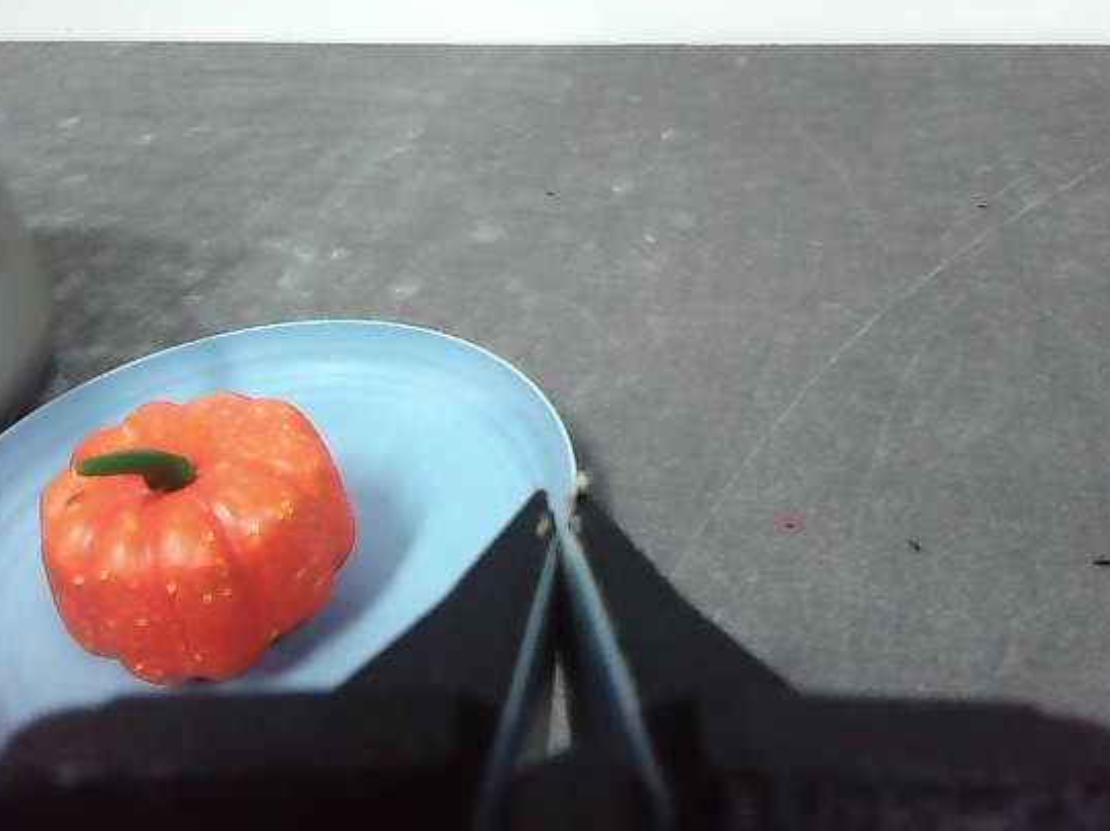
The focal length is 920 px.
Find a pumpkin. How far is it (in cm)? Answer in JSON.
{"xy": [200, 532], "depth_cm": 22.9}
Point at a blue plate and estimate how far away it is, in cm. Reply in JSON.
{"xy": [442, 436], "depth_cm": 33.3}
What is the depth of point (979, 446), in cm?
31.9
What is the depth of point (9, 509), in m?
0.30
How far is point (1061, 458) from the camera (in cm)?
31.1
